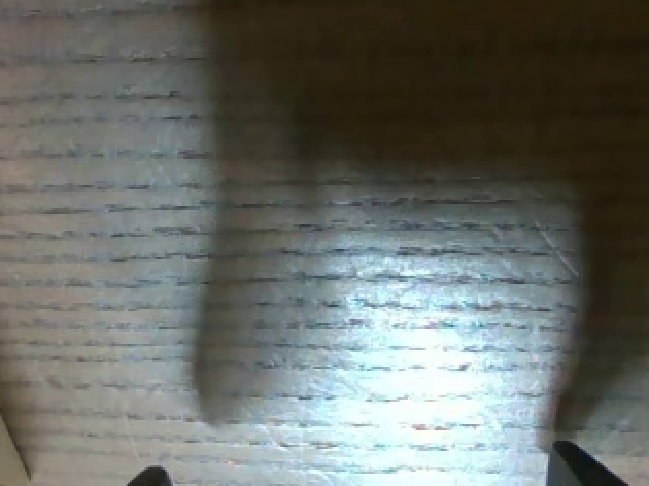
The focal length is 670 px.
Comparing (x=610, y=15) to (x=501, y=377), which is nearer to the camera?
(x=610, y=15)

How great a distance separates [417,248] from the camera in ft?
0.278

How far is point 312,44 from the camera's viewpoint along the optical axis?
0.075 m

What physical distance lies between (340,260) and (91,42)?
39mm

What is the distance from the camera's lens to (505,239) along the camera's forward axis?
0.082 m

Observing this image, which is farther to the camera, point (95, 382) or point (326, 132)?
point (95, 382)

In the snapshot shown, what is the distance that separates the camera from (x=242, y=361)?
0.097 meters

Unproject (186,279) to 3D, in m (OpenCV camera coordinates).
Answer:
(-0.019, 0.005, 0.092)

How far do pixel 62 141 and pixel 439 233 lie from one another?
4.8 cm

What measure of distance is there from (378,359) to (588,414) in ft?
0.102

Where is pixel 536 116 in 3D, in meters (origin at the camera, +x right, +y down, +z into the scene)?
(0.024, -0.014, 0.075)

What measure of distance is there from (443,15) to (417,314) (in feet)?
0.125

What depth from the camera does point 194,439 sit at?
0.107m

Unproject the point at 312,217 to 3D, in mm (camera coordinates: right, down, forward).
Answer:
(-1, -3, 85)

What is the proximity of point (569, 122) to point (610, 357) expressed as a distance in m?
0.034

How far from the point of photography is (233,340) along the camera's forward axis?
0.315ft

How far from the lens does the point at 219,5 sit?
74mm

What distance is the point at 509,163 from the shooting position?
7.8 centimetres

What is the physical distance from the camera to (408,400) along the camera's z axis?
0.096 m

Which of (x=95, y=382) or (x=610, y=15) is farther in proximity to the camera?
(x=95, y=382)
